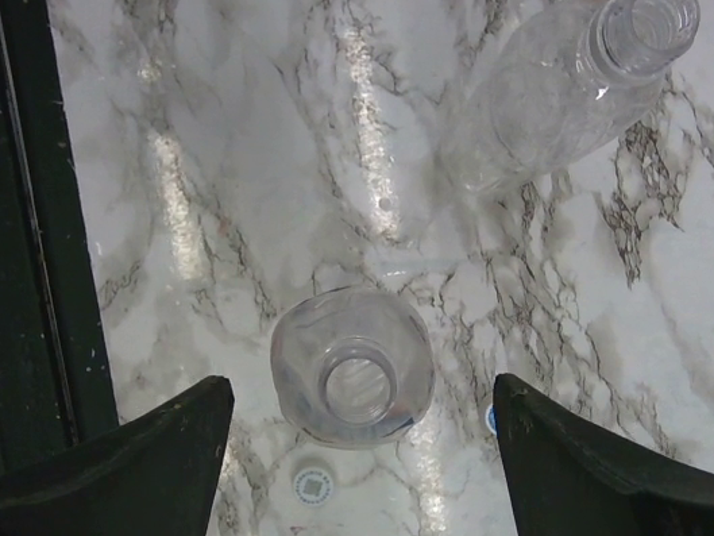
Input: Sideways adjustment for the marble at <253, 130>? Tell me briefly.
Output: Looks like 7.9 centimeters to the left.
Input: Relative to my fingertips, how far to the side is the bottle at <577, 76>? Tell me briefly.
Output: 8.0 centimeters to the right, approximately.
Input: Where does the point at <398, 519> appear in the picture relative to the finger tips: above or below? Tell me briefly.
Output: The point at <398, 519> appears below the finger tips in the picture.
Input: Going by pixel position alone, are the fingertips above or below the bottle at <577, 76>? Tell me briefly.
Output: The fingertips appear below the bottle at <577, 76> in the photo.
